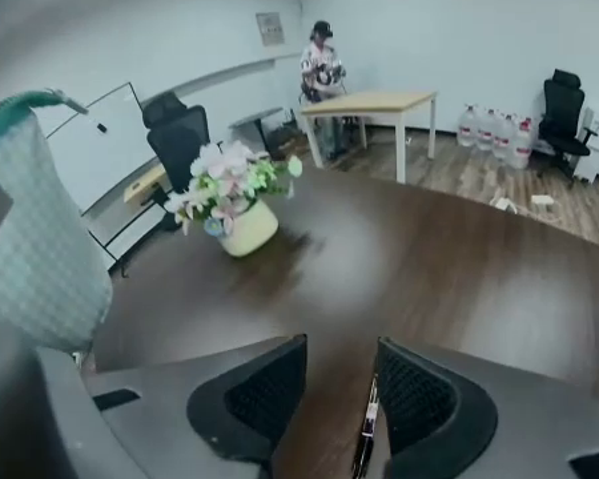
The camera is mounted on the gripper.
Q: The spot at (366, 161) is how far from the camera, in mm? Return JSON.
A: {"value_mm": 2155}
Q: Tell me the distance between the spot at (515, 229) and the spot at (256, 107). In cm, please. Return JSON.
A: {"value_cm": 344.0}
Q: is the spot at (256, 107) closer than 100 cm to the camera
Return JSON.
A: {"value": false}
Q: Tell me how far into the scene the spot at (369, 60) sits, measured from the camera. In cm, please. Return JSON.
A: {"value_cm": 225.7}
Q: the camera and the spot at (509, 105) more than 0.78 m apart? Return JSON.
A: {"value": true}
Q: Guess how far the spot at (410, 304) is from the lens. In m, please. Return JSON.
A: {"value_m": 0.234}
